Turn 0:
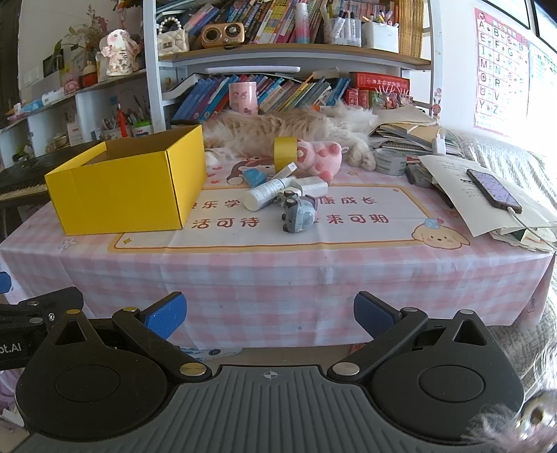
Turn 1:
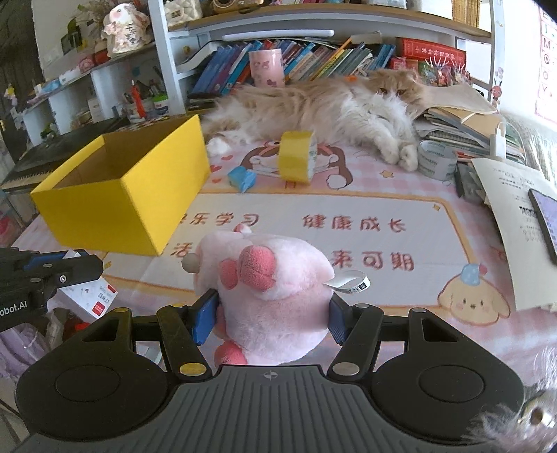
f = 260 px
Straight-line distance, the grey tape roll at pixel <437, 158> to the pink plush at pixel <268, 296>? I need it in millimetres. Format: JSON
{"estimate_mm": 406}
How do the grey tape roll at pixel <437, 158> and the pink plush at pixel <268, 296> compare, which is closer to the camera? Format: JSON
{"estimate": "pink plush"}
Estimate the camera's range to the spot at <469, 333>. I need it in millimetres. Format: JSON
{"estimate_mm": 184}
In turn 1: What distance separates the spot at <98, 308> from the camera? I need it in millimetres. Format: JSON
{"estimate_mm": 172}
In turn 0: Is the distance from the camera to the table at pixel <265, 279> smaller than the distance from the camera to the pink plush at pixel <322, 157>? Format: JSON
{"estimate": true}
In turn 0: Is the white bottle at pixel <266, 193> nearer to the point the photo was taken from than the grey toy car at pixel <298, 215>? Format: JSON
{"estimate": false}
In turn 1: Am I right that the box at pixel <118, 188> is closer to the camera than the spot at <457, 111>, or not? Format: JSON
{"estimate": true}
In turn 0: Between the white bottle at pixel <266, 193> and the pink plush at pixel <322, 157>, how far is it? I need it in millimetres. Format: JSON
{"estimate_mm": 150}
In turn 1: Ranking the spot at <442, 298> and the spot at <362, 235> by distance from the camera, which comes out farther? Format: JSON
{"estimate": "spot at <362, 235>"}
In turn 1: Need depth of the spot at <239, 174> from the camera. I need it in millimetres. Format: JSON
{"estimate_mm": 401}
